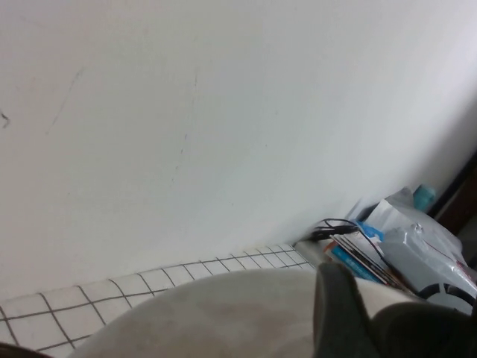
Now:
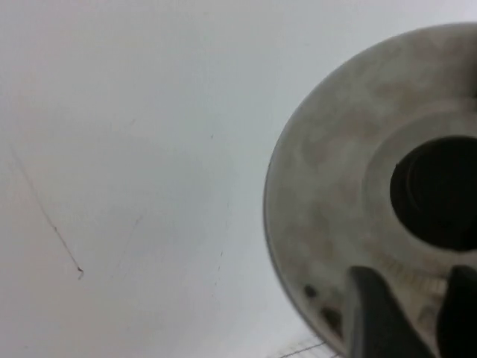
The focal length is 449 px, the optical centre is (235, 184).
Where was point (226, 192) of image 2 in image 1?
[193, 58]
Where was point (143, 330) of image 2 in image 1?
[93, 198]
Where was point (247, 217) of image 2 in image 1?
[218, 94]
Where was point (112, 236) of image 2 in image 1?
[45, 83]
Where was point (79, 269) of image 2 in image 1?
[4, 116]
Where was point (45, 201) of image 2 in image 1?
out of view
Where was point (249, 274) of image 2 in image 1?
[219, 160]
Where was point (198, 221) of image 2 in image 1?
[157, 87]
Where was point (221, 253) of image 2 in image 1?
[186, 131]
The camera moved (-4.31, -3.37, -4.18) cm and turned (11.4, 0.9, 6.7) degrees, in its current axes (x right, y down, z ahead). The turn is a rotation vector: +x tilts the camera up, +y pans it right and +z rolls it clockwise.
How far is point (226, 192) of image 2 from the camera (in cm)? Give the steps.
Match in image 1: (193, 58)
Lens distortion: small
Corrected for the turn = (193, 58) rotated by (-11.4, -0.9, -6.7) degrees = (179, 156)
Disparity in x = 179 - 226 = -47 px
Pixels from centre = 179 - 235 = -56 px
Depth = (focal length * move right - pixels from centre * move ahead) / disparity = (449 * (-4.31) - (-56) * (-4.18)) / (-47) = (-1935.19 - 234.08) / (-47) = -2169.27 / (-47) = 46.2 cm
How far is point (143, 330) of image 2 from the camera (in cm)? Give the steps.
Match in image 1: (93, 198)
Lens distortion: small
Corrected for the turn = (93, 198) rotated by (-11.4, -0.9, -6.7) degrees = (89, 307)
Disparity in x = 89 - 143 = -54 px
Pixels from centre = 89 - 235 = -146 px
Depth = (focal length * move right - pixels from centre * move ahead) / disparity = (449 * (-4.31) - (-146) * (-4.18)) / (-54) = (-1935.19 - 610.28) / (-54) = -2545.47 / (-54) = 47.1 cm
